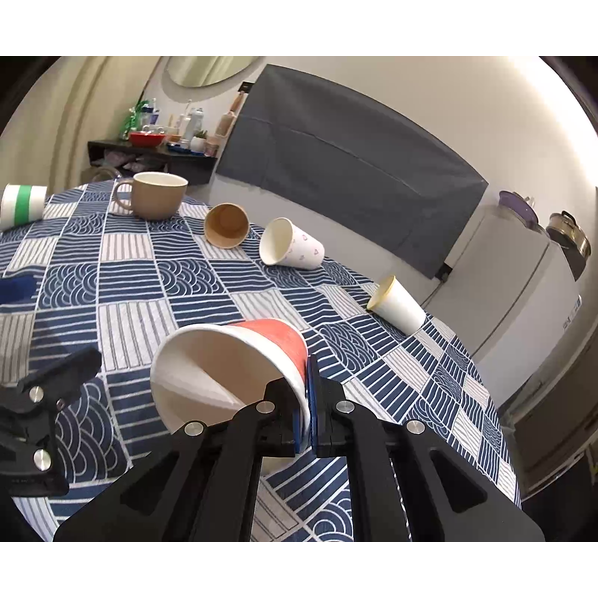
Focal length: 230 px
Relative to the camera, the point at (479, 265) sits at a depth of seventy-seven centimetres.
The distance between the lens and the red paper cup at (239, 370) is twelve centimetres.
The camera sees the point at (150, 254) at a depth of twenty-four centimetres.
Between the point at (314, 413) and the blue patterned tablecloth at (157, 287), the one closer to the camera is the point at (314, 413).
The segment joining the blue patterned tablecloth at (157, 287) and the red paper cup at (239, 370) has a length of fifteen centimetres.
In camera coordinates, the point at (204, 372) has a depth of eleven centimetres.
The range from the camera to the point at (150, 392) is thirteen centimetres.
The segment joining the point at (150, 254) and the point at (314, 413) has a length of twenty-seven centimetres.
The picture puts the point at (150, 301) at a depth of nineteen centimetres.
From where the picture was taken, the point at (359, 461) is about five centimetres away.
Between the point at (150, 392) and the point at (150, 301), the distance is ten centimetres.
